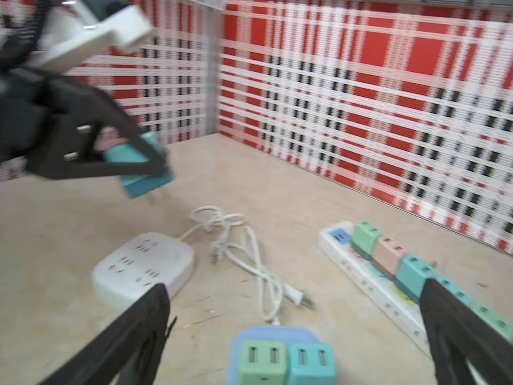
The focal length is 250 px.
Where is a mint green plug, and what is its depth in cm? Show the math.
Pixel: (262, 356)
Edge pixels: (238, 362), (287, 362)
Span in pixels = 287 - 238 = 49 px
Actual span ≈ 4.0 cm
Distance = focal length · actual span / span in pixels = 250 · 4.0 / 49 = 20.4 cm
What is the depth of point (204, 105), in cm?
92.1
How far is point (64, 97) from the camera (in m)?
0.177
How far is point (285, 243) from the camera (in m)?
0.457
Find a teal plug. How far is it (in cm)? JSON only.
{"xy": [136, 184], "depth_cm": 22.4}
